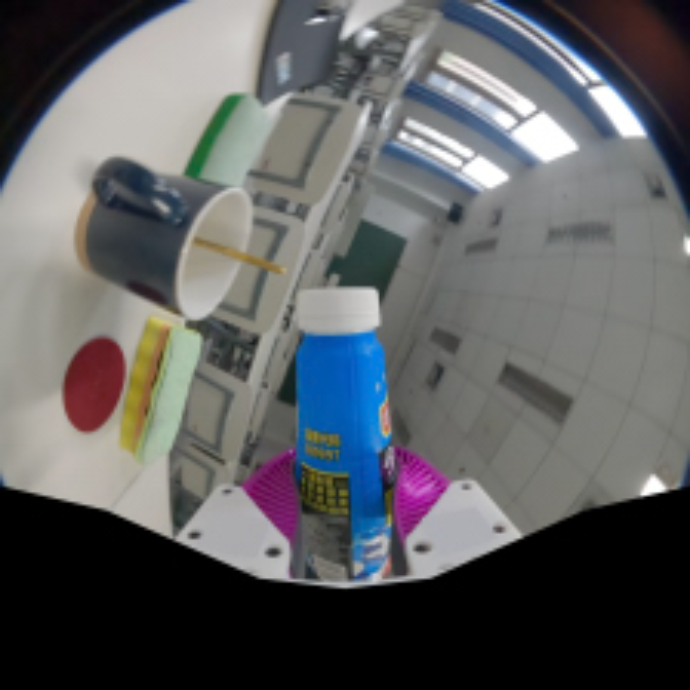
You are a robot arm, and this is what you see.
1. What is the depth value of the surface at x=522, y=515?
~1.495 metres.
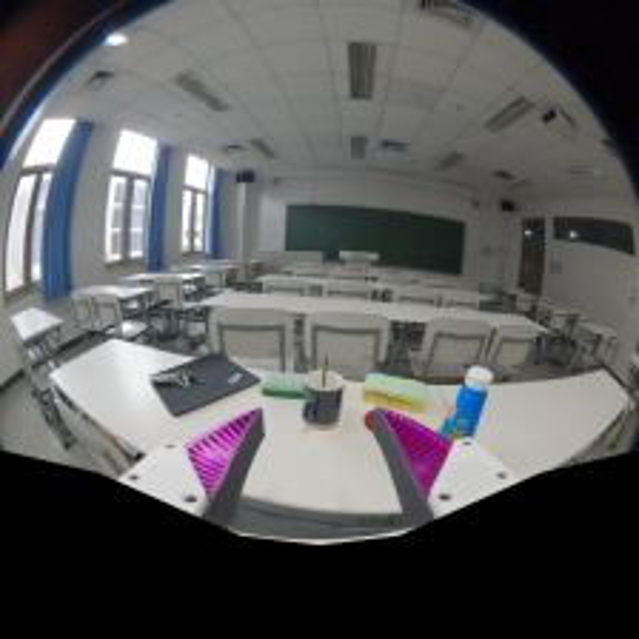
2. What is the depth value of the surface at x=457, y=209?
~4.826 metres.
